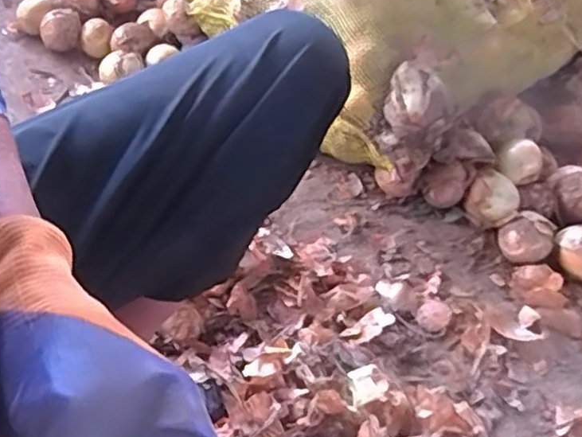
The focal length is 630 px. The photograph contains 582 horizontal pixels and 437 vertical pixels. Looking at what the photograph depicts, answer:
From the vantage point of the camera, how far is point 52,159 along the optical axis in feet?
1.330

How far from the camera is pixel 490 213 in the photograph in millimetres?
897

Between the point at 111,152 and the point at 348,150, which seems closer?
the point at 111,152

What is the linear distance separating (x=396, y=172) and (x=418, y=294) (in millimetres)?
160

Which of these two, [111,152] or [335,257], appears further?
[335,257]

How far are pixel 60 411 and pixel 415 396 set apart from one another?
53.4 centimetres

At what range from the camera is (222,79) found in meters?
0.444

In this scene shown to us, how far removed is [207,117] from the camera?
430mm

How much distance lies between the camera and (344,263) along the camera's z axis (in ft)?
2.724

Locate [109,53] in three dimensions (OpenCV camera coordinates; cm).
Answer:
(-29.6, -26.9, 97.5)

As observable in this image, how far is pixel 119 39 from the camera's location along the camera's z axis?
3.218 ft

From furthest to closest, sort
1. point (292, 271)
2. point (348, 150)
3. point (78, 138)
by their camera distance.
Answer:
point (348, 150) → point (292, 271) → point (78, 138)

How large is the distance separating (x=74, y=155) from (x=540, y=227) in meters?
0.653

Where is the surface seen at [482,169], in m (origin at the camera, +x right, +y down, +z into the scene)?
(0.251, -0.070, 0.892)

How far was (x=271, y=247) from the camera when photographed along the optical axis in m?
0.810

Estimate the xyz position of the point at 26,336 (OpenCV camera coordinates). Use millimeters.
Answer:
(-104, 46, 238)

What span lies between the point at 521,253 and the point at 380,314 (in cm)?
23.1

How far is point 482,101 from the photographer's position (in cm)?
97.6

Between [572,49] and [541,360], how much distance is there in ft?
1.716

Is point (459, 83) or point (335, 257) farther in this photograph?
point (459, 83)

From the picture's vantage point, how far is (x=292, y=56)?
449 mm

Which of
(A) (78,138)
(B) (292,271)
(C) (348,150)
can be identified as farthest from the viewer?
(C) (348,150)

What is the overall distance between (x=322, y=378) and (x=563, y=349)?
0.324 metres
